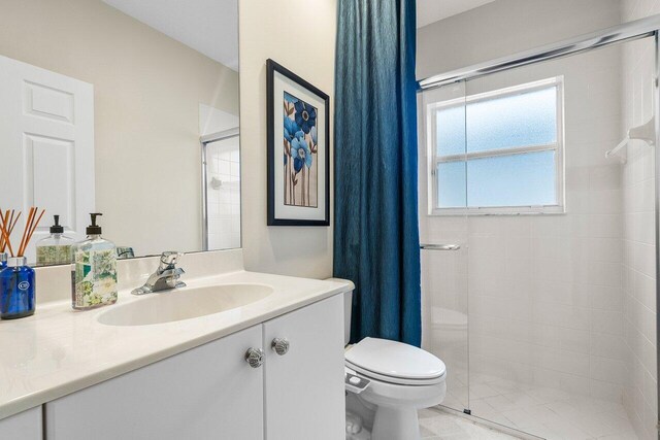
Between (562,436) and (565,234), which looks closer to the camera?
(562,436)

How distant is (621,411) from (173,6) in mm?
2713

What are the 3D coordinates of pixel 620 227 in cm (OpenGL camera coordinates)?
(156, -4, -168)

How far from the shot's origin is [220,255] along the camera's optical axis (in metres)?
1.11

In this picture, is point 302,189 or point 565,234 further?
point 565,234

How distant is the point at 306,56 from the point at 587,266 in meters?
1.92

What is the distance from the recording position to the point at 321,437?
0.81m

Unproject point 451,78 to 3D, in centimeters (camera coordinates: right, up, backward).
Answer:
(67, 78, -173)

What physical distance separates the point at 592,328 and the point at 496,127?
130 cm

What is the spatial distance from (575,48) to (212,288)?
185 cm

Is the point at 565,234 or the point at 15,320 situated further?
the point at 565,234

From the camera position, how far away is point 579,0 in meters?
1.82

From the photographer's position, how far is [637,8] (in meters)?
1.53

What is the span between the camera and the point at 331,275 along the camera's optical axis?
1.71 metres

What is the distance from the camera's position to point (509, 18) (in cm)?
201

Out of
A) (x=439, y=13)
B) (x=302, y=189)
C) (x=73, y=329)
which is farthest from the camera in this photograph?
(x=439, y=13)

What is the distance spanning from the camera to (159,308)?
830mm

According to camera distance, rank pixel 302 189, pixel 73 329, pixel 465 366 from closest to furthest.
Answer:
pixel 73 329 → pixel 302 189 → pixel 465 366

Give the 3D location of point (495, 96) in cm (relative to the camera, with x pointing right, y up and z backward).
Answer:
(106, 79, -200)

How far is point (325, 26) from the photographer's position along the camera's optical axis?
1680mm

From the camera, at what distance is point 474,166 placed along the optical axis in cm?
207

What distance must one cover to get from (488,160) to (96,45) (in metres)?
2.05

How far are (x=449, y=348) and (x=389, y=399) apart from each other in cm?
80
